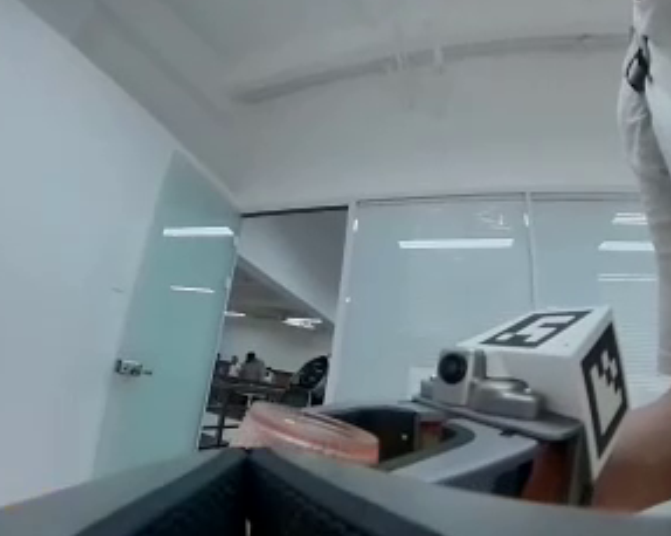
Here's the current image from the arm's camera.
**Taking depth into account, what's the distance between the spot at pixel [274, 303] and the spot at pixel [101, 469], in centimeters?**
Around 263.0 cm.

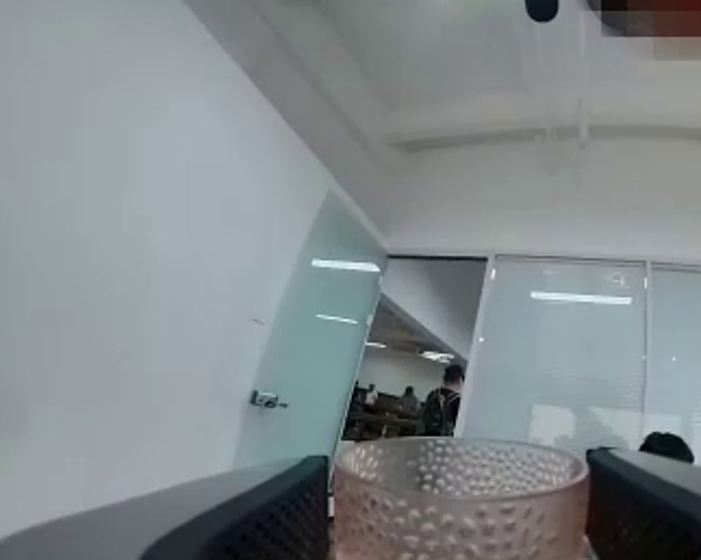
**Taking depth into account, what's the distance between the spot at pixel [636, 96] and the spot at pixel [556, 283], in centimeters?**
Around 158.9 cm.

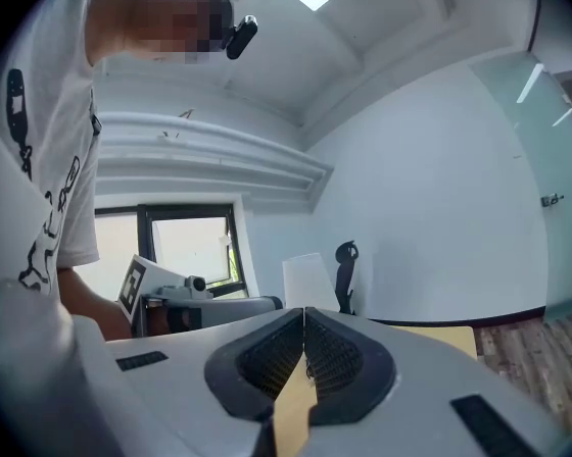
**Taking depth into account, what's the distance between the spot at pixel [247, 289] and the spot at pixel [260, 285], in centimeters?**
Around 24.1 cm.

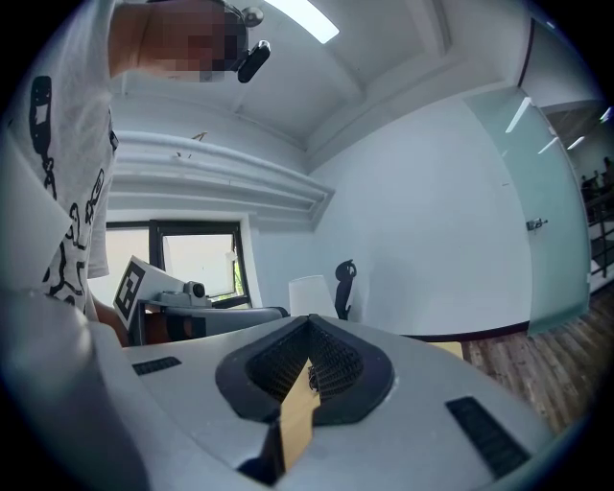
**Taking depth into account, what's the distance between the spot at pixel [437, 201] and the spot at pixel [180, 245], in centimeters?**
Around 260.2 cm.

